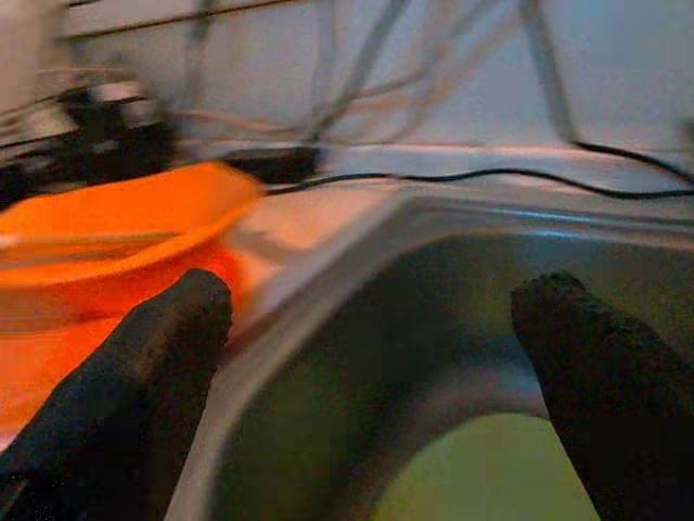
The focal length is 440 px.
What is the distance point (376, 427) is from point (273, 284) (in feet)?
0.459

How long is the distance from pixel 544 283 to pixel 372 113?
419 mm

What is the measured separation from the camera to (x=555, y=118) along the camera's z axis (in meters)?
0.399

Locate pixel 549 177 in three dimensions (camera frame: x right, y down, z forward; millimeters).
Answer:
(192, -75, 419)

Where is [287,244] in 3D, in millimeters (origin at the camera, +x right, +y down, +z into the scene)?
(-53, -9, 374)

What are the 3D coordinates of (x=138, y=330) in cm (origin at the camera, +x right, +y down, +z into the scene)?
(-3.5, 1.2, 7.2)

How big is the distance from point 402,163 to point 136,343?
0.448 m

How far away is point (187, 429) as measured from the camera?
7.8 cm

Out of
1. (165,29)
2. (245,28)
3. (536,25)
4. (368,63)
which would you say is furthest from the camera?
(165,29)

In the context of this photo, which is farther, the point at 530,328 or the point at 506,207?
the point at 506,207

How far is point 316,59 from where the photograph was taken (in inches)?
18.74

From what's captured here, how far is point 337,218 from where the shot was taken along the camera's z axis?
41.5 cm

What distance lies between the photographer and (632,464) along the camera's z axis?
0.067 meters

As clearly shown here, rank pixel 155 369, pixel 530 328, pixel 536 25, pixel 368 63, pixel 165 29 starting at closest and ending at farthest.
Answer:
1. pixel 155 369
2. pixel 530 328
3. pixel 536 25
4. pixel 368 63
5. pixel 165 29

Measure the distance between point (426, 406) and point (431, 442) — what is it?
3.0 cm

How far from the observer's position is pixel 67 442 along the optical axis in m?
0.054

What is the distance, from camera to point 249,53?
52.3 centimetres

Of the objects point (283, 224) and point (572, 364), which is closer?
point (572, 364)

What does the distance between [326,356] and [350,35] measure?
1.087 ft

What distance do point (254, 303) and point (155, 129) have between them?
45.7 centimetres

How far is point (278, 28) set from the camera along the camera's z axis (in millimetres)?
487

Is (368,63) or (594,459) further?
(368,63)

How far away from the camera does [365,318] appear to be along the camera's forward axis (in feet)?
1.037
